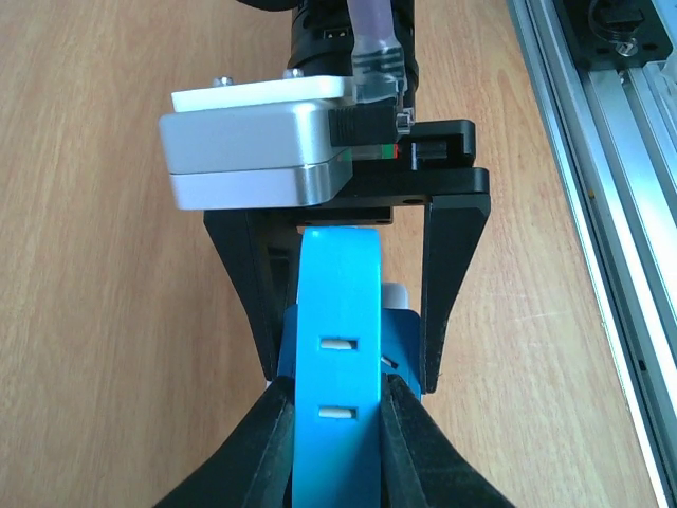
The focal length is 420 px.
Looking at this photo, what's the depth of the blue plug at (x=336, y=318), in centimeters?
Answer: About 8.0 centimeters.
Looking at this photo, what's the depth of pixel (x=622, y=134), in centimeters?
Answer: About 30.5 centimeters.
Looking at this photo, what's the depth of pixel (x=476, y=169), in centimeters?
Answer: About 14.1 centimeters.
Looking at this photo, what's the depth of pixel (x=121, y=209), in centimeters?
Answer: About 31.2 centimeters.
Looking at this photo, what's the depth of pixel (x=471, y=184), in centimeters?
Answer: About 13.9 centimeters.
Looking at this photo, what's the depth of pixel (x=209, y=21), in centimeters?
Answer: About 38.4 centimeters.
